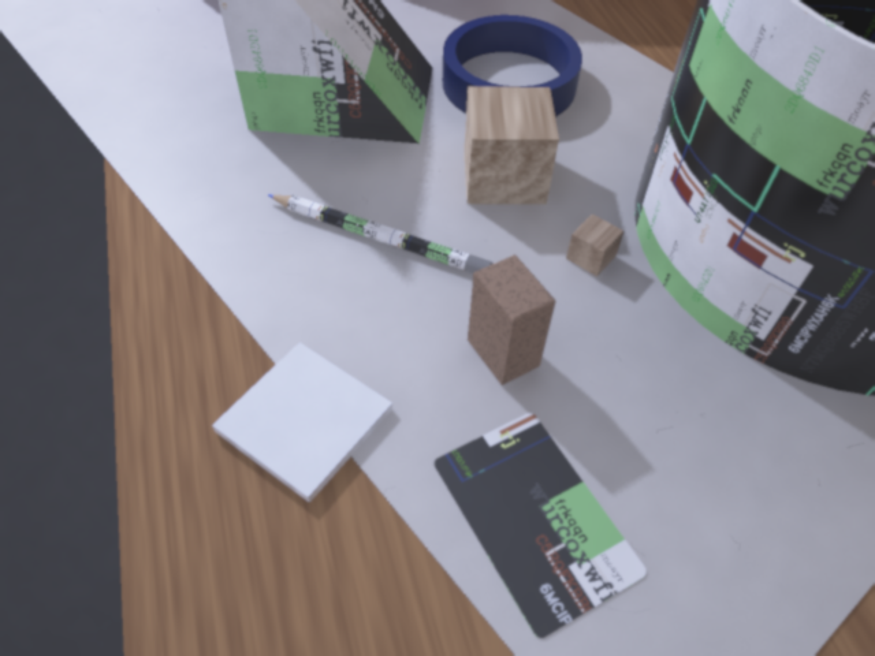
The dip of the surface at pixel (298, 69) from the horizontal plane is 90°.
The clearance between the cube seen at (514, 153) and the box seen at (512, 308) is 9 cm.
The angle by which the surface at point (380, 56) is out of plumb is 37°.
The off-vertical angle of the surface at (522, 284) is 90°.
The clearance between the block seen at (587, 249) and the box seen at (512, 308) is 6 cm.
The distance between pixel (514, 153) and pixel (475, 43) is 15 cm.
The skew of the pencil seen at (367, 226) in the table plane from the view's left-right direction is 24°.
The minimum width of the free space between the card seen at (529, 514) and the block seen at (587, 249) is 10 cm.
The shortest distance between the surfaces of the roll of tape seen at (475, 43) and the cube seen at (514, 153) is 3 cm.
